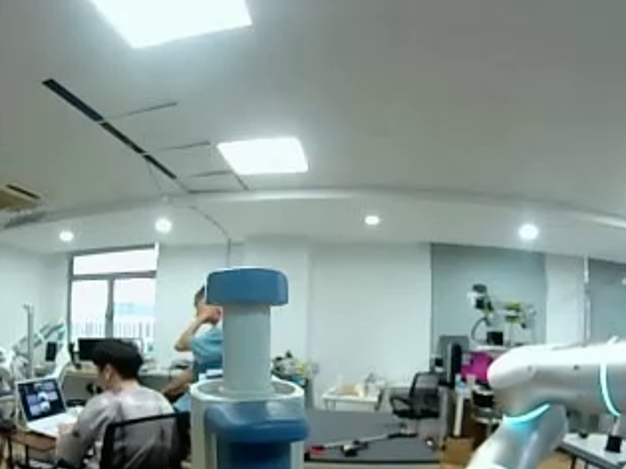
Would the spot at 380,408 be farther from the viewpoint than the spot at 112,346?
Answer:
Yes.
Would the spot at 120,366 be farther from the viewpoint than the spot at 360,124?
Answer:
No.
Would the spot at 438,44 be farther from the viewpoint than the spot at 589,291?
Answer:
No.
